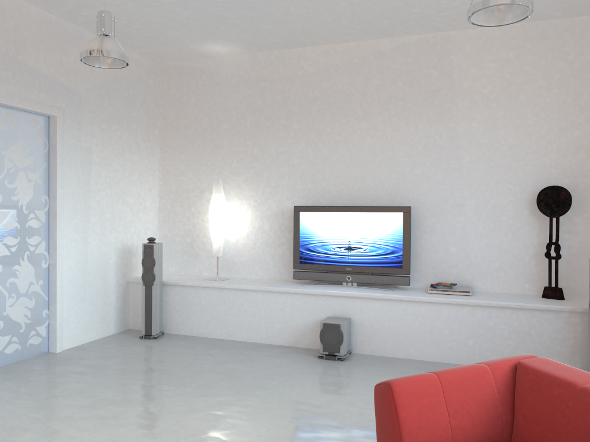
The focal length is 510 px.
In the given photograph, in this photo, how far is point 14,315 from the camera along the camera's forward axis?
497cm

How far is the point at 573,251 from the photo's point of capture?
17.1 feet

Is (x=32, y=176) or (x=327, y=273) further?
(x=327, y=273)

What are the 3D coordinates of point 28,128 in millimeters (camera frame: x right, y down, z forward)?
(-2659, -923, 5099)

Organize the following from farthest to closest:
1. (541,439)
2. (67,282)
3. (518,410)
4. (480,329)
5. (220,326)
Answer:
1. (220,326)
2. (67,282)
3. (480,329)
4. (518,410)
5. (541,439)

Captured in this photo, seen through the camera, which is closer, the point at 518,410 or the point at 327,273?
the point at 518,410

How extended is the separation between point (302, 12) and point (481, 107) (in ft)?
7.08

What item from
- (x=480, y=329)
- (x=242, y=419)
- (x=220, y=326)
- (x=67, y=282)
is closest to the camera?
(x=242, y=419)

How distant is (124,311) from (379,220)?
333 centimetres

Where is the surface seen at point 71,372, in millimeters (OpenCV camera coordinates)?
(-2054, 1393, 4689)

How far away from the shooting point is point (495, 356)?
16.2ft

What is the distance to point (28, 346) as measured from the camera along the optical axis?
513cm

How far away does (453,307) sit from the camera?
507 centimetres

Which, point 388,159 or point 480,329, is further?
point 388,159

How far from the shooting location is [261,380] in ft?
14.8

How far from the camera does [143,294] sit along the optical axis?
5957 millimetres

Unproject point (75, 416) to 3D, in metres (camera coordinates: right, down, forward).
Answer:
(-1.58, 1.41, 3.68)

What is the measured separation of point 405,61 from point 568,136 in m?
1.89

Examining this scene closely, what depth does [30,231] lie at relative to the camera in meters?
5.14

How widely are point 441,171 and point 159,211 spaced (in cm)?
373

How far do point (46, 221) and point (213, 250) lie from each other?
189cm

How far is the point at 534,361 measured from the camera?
103 inches

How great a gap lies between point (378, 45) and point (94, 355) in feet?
15.1
